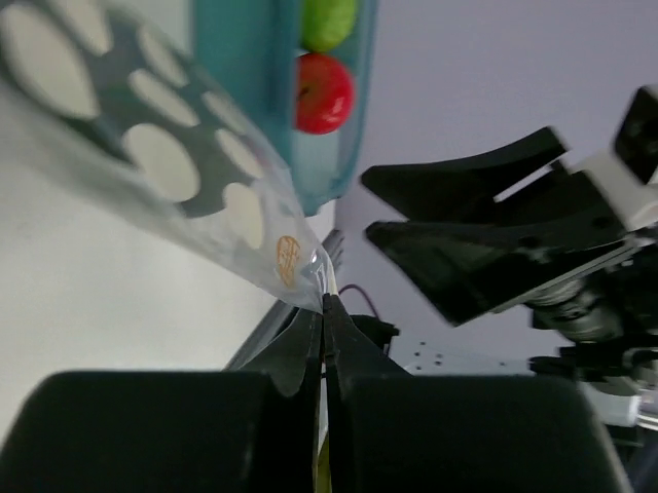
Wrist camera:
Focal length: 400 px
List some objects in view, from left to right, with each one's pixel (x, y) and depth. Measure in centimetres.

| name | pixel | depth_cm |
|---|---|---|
| teal plastic bin | [251, 47] | 24.0 |
| red apple | [326, 92] | 38.3 |
| green fruit | [326, 24] | 36.7 |

